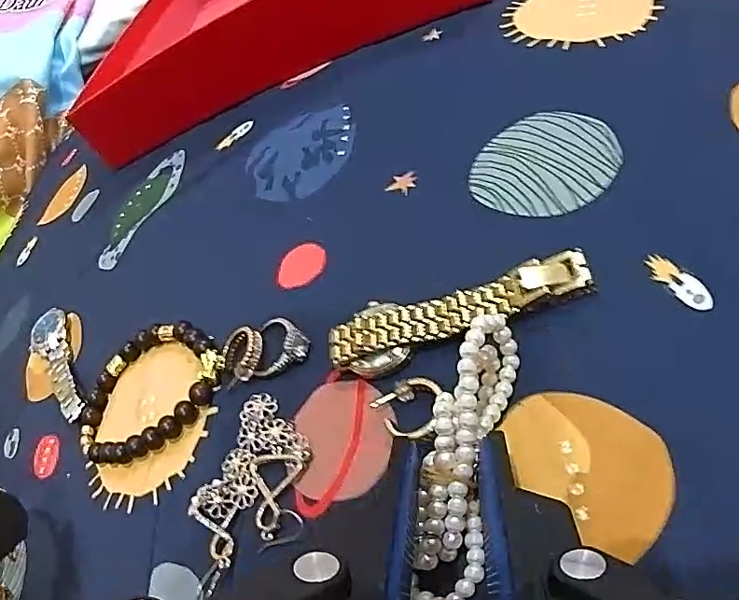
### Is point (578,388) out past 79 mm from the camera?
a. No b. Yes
b

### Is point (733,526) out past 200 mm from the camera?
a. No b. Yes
a

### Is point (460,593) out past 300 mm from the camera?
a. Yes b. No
b

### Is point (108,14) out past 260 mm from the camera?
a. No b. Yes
b

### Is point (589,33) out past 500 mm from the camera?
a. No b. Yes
a

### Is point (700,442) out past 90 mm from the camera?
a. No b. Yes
b

